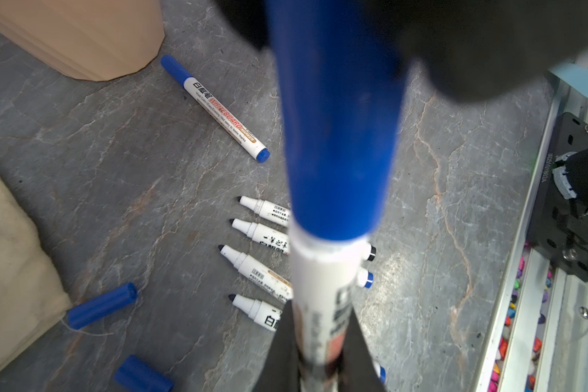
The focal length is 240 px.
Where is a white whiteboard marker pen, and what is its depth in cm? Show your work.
Pixel: (257, 150)
Opposite edges: (162, 57), (266, 159)
Size in the image = sqrt((266 - 162)^2 + (159 - 57)^2) = 146 px
Actual size: about 13.9 cm
Distance from the camera = focal length * actual size / size in the image = 240 * 13.9 / 146 = 22.8 cm
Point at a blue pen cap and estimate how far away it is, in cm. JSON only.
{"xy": [118, 298], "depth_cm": 16.0}
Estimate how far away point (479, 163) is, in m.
0.269
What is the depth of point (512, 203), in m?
0.258
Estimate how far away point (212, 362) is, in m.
0.167
